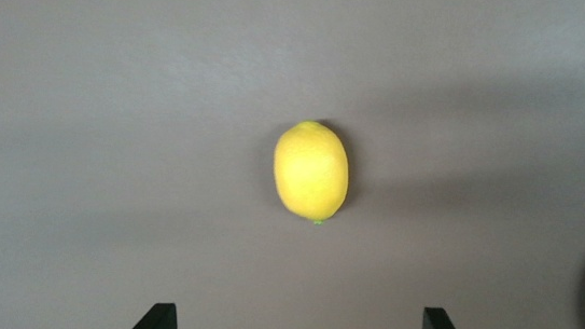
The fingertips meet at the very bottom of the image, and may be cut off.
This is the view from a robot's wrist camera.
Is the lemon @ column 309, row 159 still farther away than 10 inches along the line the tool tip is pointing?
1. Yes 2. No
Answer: 2
